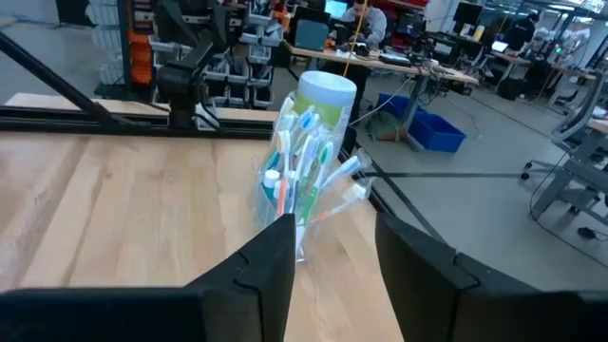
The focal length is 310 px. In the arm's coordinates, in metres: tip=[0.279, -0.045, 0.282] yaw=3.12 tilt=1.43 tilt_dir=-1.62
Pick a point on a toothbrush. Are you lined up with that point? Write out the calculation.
Toothbrush: at (328, 148)
Spot straight below the gripper: below the image
Error right in the image ≈ 0.037 m
Error up in the image ≈ 0.290 m
Image right, in the arm's axes = (cos(yaw), sin(yaw)) = (cos(3.12), sin(3.12)) = (-1.000, 0.022)
Image up, in the arm's axes = (-sin(yaw), cos(yaw)) = (-0.022, -1.000)
Move = error right · image right + error up · image up = 0.037 · (-1.000, 0.022) + 0.290 · (-0.022, -1.000) = (-0.043, -0.289) m
Target = tip + move = (0.279, -0.045) + (-0.043, -0.289) = (0.236, -0.334) m
Distance to move = √((-0.043)² + (-0.289)²) = 0.292 m
Lined up (within 0.02 m)? 0.292 ≥ 0.02, so no
